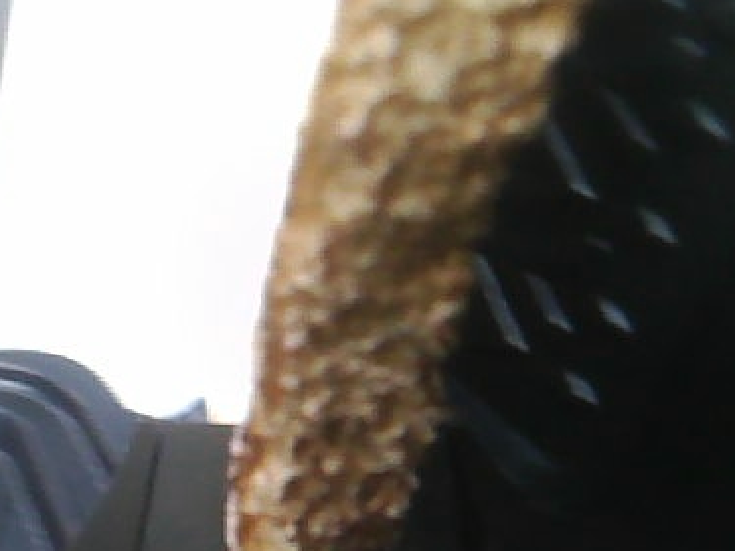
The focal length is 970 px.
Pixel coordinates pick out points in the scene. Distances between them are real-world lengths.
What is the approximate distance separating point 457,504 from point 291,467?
1.13 inches

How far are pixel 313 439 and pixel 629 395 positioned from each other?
5.7 cm

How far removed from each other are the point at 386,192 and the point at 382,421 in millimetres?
21

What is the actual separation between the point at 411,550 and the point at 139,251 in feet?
0.902

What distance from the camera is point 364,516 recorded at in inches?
3.29

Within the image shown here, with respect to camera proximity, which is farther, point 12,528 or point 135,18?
point 135,18

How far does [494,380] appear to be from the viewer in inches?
5.54

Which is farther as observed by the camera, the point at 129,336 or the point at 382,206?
the point at 129,336

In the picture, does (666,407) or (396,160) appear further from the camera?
(666,407)

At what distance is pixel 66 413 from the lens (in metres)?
0.180

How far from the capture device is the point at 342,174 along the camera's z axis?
64 millimetres

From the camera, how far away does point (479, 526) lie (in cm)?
9.4

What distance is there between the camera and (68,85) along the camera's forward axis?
40.6 cm

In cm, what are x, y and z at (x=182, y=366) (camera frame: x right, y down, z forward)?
(-6.3, 3.1, 32.6)

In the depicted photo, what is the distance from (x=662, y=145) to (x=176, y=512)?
7.1cm

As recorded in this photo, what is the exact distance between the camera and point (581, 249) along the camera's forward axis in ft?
0.429

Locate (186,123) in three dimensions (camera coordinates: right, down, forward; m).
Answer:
(-0.060, -0.051, 0.319)

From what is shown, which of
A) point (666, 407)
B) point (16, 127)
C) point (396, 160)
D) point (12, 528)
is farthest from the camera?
point (16, 127)

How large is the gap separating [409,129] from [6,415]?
138mm

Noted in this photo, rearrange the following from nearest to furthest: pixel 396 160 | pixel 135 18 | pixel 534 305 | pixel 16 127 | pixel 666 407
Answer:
pixel 396 160 < pixel 666 407 < pixel 534 305 < pixel 135 18 < pixel 16 127

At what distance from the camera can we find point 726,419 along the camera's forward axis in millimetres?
109

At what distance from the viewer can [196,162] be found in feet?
1.034

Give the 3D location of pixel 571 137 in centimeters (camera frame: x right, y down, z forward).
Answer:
(2.7, -1.9, 13.3)
